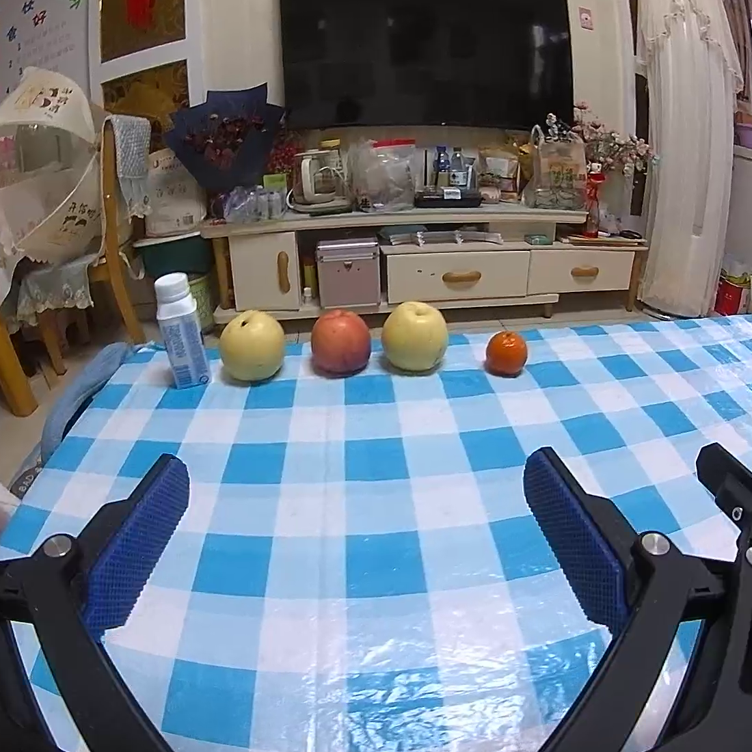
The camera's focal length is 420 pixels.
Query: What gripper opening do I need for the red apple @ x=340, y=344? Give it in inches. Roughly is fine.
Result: 3in.
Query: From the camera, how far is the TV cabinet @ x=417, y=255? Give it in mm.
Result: 1444mm.
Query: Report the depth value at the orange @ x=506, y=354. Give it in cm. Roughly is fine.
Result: 46cm.
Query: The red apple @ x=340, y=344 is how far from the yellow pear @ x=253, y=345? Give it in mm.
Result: 99mm.
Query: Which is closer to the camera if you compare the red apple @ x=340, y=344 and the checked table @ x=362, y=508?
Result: The checked table.
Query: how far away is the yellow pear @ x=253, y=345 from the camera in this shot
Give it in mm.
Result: 468mm.
